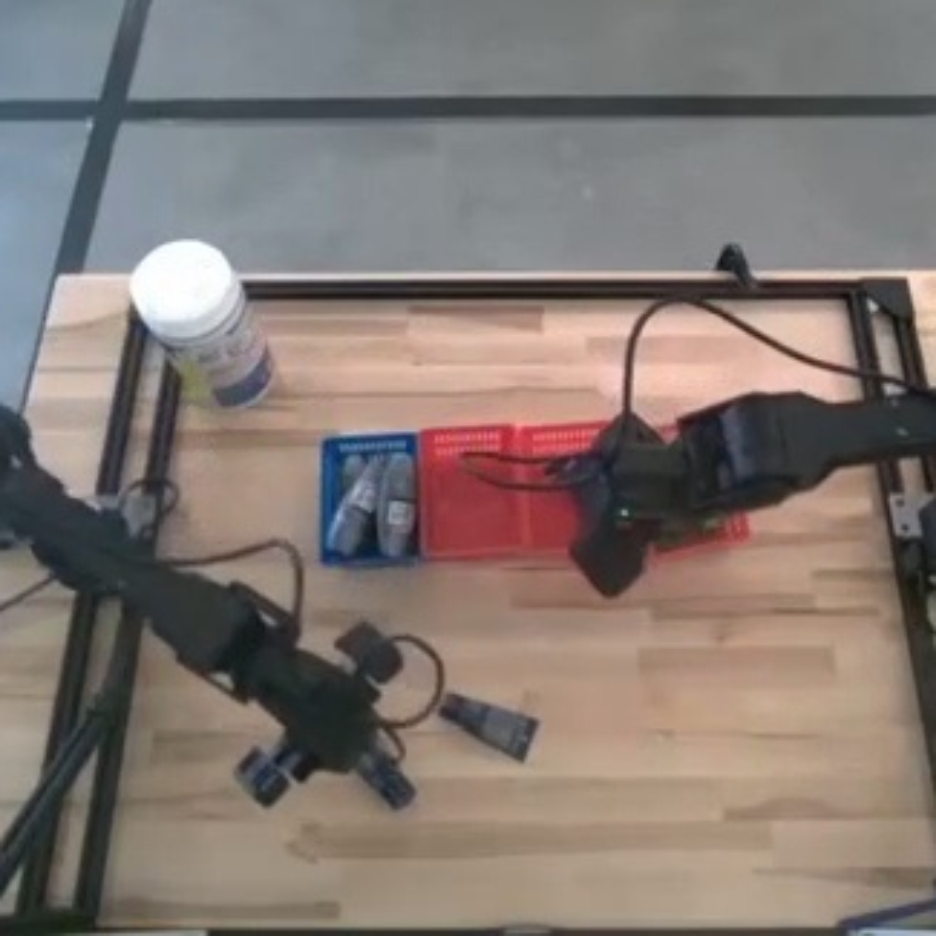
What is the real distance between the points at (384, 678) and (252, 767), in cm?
14.2
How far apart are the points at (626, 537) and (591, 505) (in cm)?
10.0
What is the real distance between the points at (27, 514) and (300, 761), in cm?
34.7
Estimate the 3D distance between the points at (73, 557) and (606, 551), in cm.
42.1
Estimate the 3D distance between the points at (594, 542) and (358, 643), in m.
0.27
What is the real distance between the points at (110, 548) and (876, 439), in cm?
57.0
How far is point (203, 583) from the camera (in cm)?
73.7
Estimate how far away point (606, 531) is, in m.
0.79
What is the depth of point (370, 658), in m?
0.88
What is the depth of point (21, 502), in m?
0.66
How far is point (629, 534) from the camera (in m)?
0.80
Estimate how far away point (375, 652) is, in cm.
87.8
